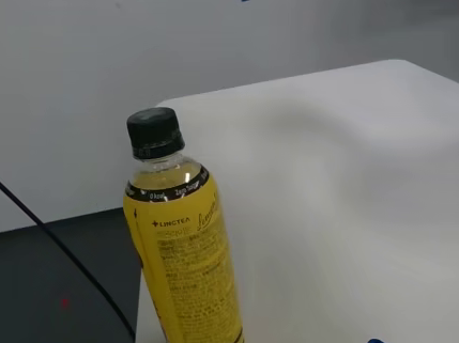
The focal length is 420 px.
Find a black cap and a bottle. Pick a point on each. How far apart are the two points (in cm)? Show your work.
Black cap: at (153, 131), depth: about 23.7 cm
Bottle: at (174, 217), depth: about 25.1 cm
Offset across the image: about 4.9 cm
Depth offset = 25.1 - 23.7 = 1.4 cm
Distance = sqrt(offset across the image^2 + depth offset^2) = sqrt(4.9^2 + 1.4^2) = 5.1 cm
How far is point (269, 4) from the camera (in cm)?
166.2
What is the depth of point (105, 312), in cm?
152.4
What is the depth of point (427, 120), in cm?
67.9
